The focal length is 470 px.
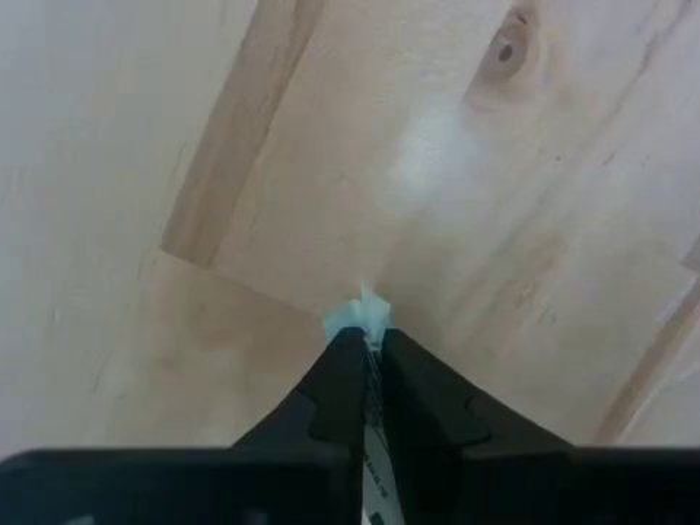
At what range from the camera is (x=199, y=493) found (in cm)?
3.5

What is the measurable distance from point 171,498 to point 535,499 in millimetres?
30

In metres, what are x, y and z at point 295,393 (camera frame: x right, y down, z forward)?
(-0.009, 0.020, 0.073)

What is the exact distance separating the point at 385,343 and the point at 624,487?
0.061m

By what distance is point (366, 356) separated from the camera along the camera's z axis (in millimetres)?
95

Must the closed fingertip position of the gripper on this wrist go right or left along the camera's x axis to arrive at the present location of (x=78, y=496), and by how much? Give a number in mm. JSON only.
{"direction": "left", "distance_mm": 26}

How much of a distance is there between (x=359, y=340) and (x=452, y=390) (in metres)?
0.026

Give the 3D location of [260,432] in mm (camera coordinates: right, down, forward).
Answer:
(-12, 22, 61)

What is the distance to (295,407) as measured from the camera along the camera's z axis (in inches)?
2.64

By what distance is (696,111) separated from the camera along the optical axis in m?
0.095

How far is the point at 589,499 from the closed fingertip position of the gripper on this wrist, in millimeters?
75

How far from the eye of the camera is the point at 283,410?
6.7 cm

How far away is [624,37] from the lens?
0.090 metres

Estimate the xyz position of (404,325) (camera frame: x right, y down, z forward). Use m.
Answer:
(0.012, 0.014, 0.105)

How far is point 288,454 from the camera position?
0.035 m

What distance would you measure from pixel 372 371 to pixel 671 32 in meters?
0.085

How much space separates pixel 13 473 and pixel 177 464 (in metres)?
0.012

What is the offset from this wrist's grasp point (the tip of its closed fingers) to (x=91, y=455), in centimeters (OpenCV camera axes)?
(-2.5, -0.6, -7.6)

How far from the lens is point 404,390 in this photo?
7.9 centimetres

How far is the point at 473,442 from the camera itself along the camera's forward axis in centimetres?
5.9
